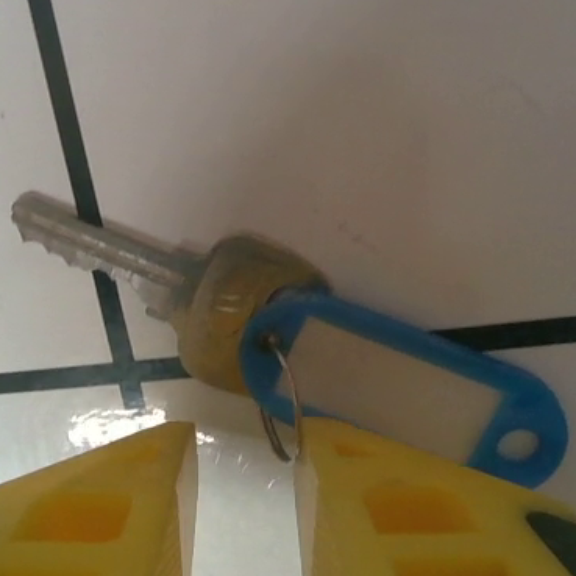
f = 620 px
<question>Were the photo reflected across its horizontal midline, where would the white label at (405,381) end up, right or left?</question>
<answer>right</answer>
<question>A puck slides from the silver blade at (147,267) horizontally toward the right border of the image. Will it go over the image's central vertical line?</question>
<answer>yes</answer>
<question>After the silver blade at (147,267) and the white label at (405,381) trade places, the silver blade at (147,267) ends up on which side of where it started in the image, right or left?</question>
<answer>right</answer>
